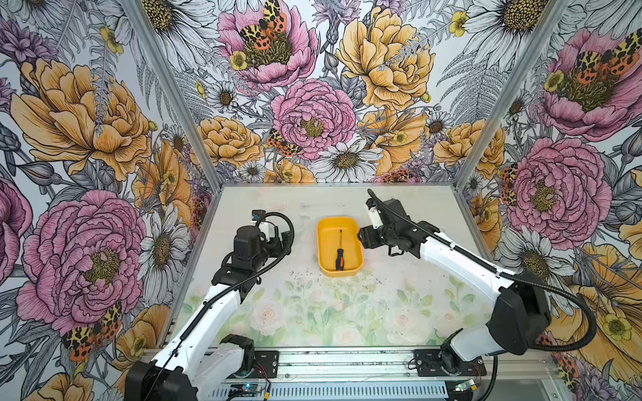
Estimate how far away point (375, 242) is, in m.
0.76
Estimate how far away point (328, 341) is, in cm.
80.1
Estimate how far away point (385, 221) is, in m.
0.67
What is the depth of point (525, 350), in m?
0.43
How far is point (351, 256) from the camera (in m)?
0.98
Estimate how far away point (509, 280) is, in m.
0.45
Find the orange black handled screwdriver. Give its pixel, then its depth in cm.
(340, 262), 94.0 cm
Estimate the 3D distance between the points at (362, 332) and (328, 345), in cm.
11.7
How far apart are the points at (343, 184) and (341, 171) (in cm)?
8.7
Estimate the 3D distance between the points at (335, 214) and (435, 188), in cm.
51.7
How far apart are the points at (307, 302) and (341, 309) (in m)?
0.12
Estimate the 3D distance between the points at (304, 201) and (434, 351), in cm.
75.3
